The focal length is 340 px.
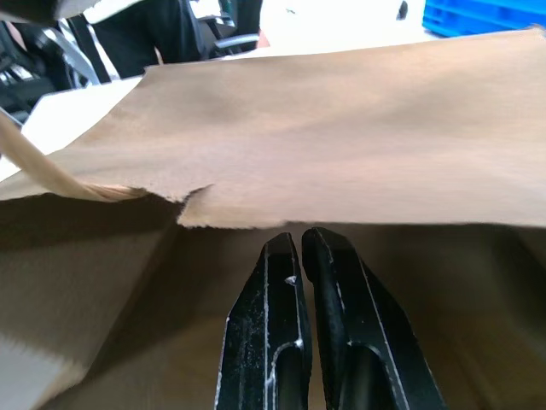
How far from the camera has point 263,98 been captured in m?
0.173

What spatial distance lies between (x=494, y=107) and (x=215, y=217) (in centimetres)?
12.2

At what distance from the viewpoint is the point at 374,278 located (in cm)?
7.2

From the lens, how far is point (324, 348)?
6.7 cm

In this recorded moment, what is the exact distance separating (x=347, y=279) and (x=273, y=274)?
0.015 metres

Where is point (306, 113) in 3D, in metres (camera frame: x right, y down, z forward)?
(0.017, -0.042, 0.154)

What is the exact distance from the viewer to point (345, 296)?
66 millimetres

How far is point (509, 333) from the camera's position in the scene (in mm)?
100

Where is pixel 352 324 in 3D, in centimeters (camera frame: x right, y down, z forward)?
(1.5, 2.2, 6.2)

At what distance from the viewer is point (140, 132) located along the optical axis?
150 millimetres

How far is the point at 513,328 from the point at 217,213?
9.7cm

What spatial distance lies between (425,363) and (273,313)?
0.092ft

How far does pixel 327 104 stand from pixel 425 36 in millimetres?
475

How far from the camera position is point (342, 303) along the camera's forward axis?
6.5 cm

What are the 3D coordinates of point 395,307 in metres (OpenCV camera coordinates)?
(0.025, 0.020, 0.067)

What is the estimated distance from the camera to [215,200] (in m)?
0.070

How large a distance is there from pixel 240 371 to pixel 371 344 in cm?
2.4

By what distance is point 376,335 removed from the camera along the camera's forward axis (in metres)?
0.061
